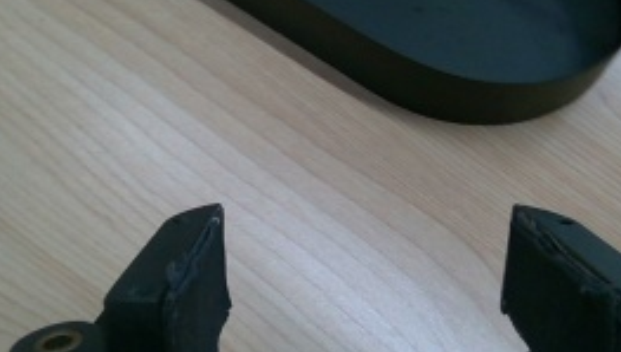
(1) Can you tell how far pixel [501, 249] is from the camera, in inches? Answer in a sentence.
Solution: I'd estimate 7.6 inches.
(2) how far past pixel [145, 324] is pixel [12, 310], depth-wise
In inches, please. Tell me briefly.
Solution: 4.5 inches, approximately.
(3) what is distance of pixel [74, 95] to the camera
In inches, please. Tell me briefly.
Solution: Approximately 8.7 inches.
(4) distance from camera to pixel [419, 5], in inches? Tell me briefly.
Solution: Close to 9.7 inches.
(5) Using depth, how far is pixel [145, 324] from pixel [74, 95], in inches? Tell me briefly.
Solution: Around 7.1 inches, point to point.
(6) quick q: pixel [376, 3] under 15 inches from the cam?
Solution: Yes.
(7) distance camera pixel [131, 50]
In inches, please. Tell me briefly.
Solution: 9.1 inches from the camera.
